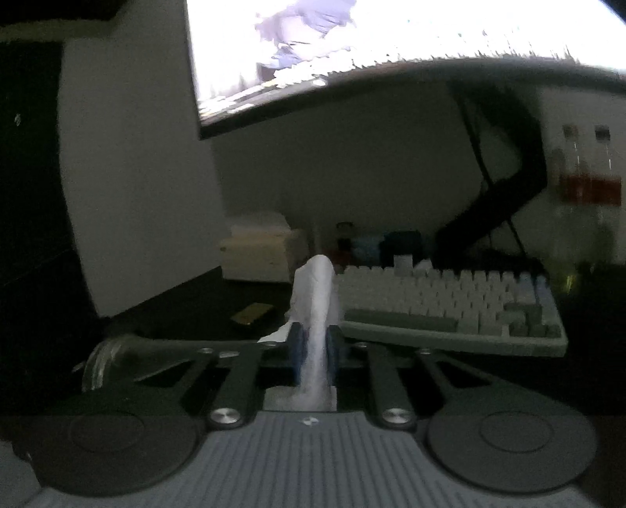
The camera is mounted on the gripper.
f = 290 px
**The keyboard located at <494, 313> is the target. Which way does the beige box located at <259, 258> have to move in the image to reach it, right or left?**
right

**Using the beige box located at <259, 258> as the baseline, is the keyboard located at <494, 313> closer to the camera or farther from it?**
closer

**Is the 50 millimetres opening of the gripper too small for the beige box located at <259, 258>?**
yes

